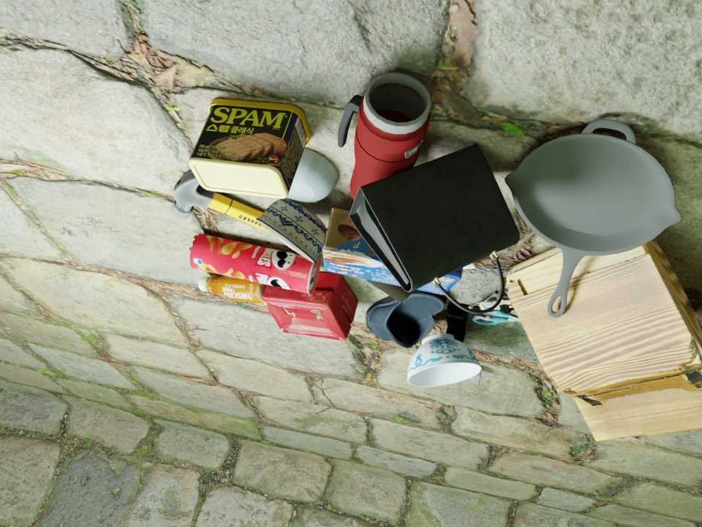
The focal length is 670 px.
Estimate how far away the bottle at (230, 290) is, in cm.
137.1
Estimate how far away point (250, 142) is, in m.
0.86
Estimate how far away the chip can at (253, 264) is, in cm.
124.0
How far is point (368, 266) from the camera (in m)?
1.00
